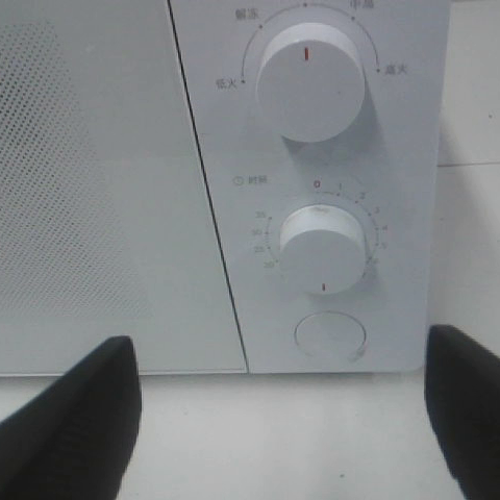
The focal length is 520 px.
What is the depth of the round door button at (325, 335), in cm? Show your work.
True size ≈ 3.5 cm
Edge pixels: (294, 334), (364, 338)
Apparent size = sqrt((364 - 294)^2 + (338 - 334)^2) = 70 px
Depth = focal length * true size / apparent size = 520 * 3.5 / 70 = 26.0 cm
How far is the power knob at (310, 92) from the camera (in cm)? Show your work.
True size ≈ 3.8 cm
Edge pixels: (310, 23), (310, 142)
Apparent size = 142 - 23 = 119 px
Depth = focal length * true size / apparent size = 520 * 3.8 / 119 = 16.6 cm
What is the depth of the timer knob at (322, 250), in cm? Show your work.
True size ≈ 3.9 cm
Edge pixels: (322, 204), (322, 294)
Apparent size = 294 - 204 = 90 px
Depth = focal length * true size / apparent size = 520 * 3.9 / 90 = 22.5 cm
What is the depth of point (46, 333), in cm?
28.0
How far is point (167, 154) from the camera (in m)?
0.210
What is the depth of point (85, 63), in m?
0.191
